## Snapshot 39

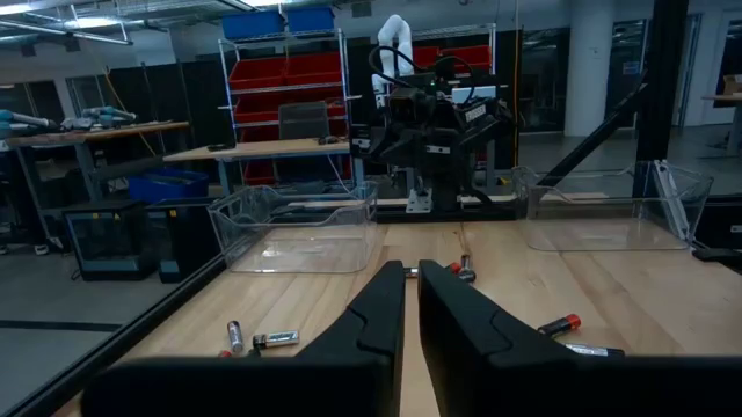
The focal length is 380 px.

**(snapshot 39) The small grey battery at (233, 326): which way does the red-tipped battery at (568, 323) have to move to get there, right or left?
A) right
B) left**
B)

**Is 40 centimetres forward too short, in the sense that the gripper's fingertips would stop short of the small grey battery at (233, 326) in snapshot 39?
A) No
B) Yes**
A)

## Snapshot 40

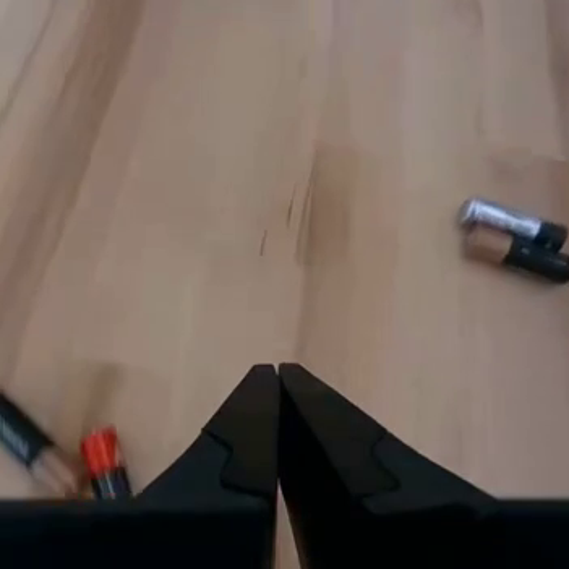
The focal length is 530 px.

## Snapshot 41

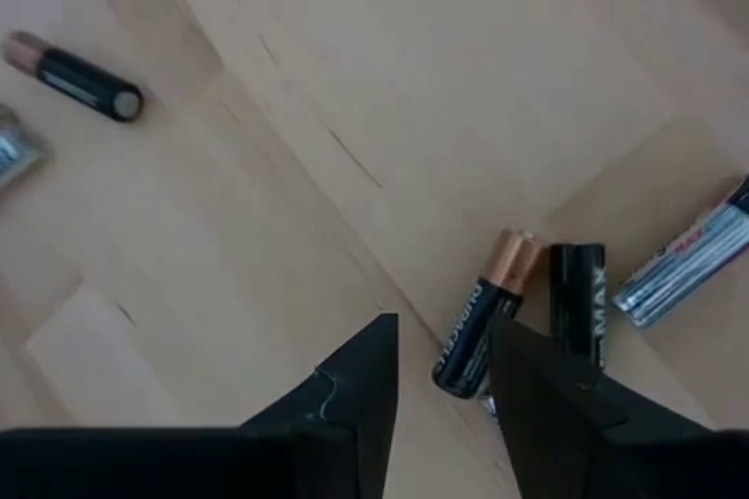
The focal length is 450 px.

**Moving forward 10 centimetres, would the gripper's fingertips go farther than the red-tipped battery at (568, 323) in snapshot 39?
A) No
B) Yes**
A)

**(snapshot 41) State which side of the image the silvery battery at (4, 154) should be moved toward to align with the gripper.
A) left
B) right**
B)

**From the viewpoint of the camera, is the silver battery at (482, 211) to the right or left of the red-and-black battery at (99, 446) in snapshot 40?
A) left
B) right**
B)

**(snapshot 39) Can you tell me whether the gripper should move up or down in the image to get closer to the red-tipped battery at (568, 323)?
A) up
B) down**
B)

